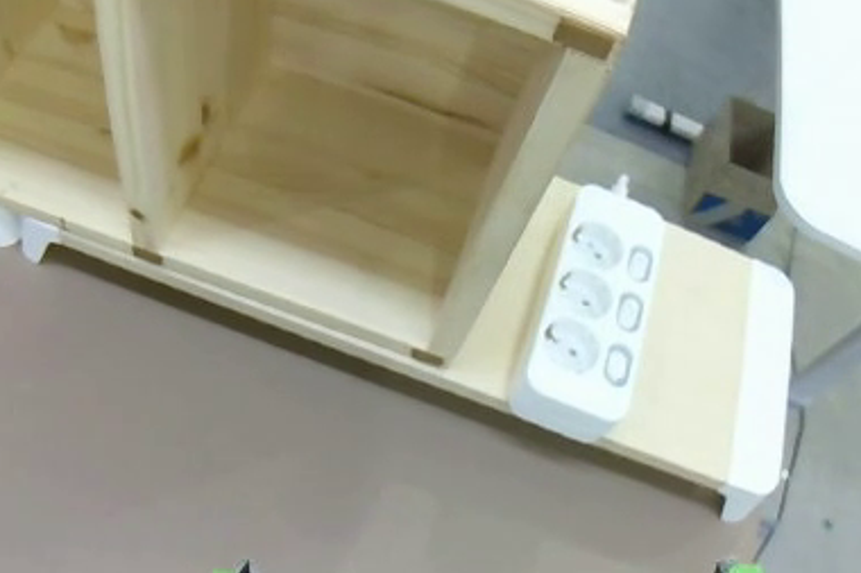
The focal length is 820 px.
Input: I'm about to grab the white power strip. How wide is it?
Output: The white power strip: about 7.0 cm.
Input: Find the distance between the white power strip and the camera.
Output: About 51.9 cm.
